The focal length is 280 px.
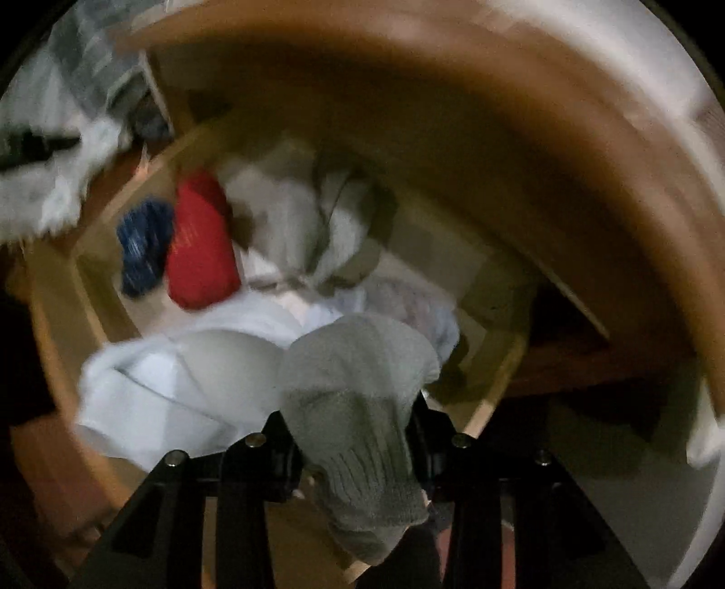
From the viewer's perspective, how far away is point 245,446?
0.077 meters

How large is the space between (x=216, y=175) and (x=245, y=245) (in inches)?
4.44

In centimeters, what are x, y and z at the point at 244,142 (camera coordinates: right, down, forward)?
(-14.0, -21.1, 27.6)

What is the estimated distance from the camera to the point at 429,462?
2.89 inches

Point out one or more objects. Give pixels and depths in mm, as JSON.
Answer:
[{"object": "red garment", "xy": [199, 244], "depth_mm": 197}, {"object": "grey ribbed knit garment", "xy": [357, 362], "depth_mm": 102}]

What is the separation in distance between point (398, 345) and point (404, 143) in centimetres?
7.7

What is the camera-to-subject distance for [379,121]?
0.079m

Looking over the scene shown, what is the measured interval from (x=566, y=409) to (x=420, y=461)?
23.9cm

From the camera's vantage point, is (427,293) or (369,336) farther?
(427,293)

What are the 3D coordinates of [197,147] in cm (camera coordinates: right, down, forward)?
(-18.4, -19.1, 23.9)

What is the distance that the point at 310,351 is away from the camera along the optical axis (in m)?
0.104

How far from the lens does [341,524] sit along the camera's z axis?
7.9cm

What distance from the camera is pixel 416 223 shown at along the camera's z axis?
0.249 metres

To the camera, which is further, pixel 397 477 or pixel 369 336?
pixel 369 336

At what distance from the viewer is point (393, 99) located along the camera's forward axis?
0.217ft

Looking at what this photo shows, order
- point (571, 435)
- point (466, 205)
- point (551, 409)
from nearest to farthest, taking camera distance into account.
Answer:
point (466, 205) → point (571, 435) → point (551, 409)

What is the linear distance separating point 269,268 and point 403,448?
7.34 inches

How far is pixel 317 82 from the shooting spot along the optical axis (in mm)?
76
